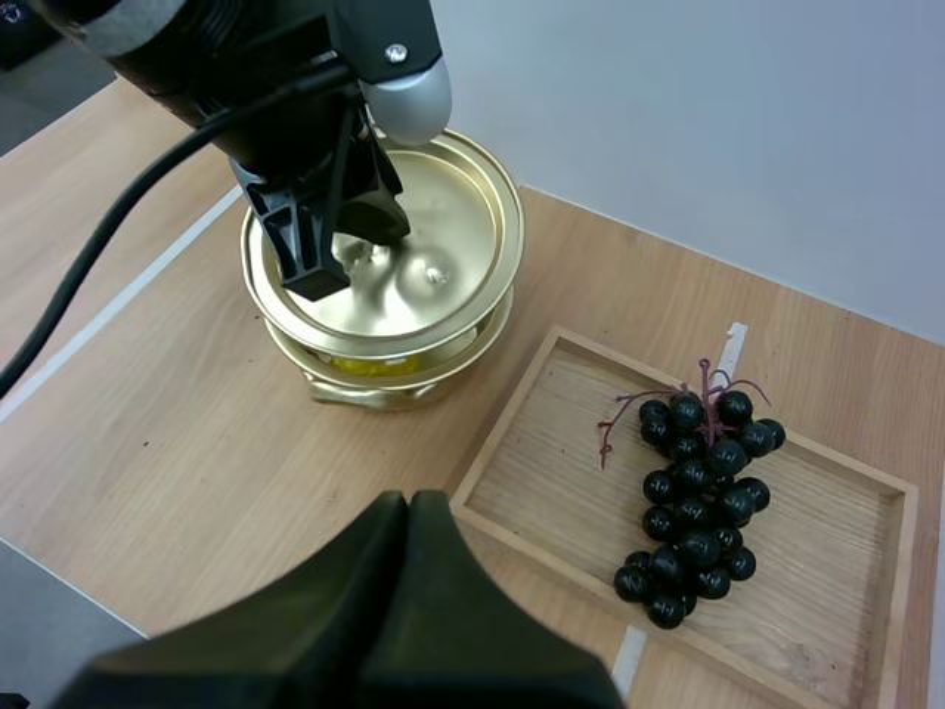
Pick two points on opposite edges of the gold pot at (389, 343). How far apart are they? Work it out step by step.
Physical size ≈ 17.1 cm
Edges: (278, 343), (520, 204)
Apparent size = sqrt((520 - 278)^2 + (343 - 204)^2) = 279 px
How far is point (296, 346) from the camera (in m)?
0.35
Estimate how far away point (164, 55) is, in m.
0.18
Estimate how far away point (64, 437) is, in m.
0.39
